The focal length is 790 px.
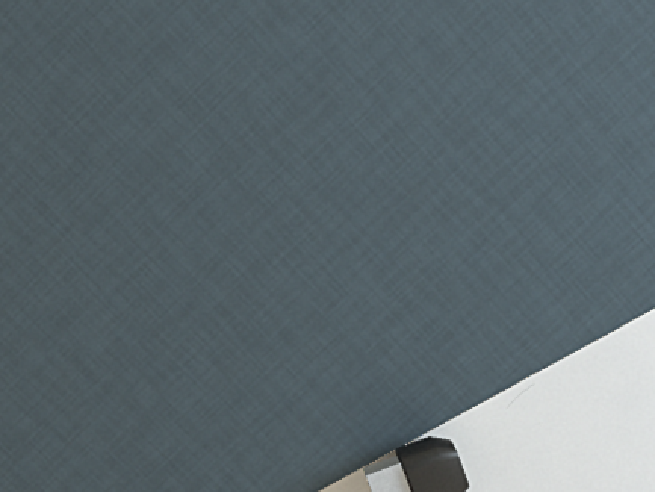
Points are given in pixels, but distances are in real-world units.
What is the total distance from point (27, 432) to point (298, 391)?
90 mm

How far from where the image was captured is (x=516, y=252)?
26.0cm

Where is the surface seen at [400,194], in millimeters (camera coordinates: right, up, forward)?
(23, 16, 255)

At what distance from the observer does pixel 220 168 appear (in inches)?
9.81

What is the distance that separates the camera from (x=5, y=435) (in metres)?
0.25

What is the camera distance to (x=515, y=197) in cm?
25.8

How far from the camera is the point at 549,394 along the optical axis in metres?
0.26

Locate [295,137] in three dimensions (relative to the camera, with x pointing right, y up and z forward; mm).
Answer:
(-10, 34, 250)

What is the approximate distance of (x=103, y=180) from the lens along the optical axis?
246 millimetres

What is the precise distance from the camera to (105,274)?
24.9cm

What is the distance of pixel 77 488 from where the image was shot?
10.02 inches
